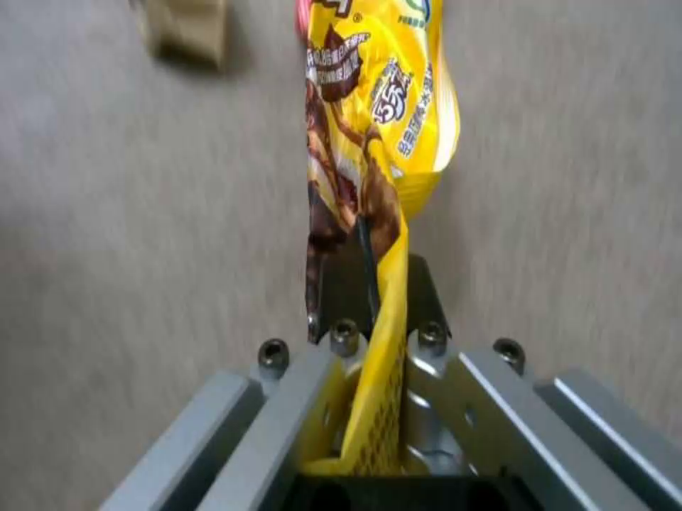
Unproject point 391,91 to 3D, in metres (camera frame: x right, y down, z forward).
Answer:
(0.020, -0.049, 0.136)

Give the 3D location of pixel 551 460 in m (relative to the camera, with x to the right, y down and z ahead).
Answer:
(0.036, 0.026, 0.059)

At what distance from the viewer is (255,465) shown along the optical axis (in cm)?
6.0

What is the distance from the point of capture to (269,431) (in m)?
0.066

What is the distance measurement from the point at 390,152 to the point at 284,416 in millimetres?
88

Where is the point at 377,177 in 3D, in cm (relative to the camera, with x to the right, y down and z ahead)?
(1.3, -2.1, 12.3)

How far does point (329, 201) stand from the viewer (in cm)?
14.3

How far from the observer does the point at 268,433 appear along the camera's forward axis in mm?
66

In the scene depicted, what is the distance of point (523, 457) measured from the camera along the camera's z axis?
6.5 cm

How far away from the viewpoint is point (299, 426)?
2.67 inches

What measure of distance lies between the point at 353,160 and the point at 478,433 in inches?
3.39

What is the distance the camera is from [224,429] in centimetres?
7.1

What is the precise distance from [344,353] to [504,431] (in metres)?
0.040

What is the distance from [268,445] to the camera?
64 mm

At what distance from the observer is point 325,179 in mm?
143
